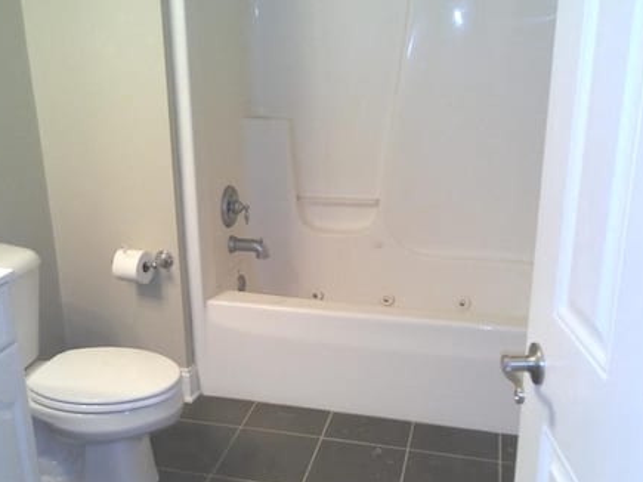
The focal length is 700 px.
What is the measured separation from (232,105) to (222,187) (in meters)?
0.34

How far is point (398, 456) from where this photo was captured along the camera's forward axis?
7.29 ft

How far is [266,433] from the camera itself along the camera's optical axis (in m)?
2.34

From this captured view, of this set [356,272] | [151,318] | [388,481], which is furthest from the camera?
[356,272]

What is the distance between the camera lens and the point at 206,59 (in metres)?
2.43

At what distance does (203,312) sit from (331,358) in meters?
0.49

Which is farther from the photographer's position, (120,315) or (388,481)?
(120,315)

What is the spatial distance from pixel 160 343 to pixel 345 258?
903 mm

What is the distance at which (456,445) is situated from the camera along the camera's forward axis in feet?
7.50

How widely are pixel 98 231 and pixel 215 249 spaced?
0.42 metres

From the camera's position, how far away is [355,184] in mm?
3015

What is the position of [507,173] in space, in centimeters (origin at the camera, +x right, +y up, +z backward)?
(73, 26, -285)

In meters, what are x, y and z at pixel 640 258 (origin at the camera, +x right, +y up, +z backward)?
(0.30, -0.02, -0.69)

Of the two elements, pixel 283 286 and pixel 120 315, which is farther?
pixel 283 286

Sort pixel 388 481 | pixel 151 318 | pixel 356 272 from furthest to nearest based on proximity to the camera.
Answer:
pixel 356 272, pixel 151 318, pixel 388 481

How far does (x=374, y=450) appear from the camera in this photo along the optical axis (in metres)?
2.25

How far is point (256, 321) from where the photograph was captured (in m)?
2.47

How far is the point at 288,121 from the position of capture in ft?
9.60

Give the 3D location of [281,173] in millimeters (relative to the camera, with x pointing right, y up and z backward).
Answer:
(-170, 282, -2943)

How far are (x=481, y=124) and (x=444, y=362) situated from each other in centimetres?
102

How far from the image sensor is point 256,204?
9.75 ft

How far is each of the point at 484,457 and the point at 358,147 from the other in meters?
1.35

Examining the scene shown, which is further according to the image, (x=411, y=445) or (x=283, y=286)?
(x=283, y=286)
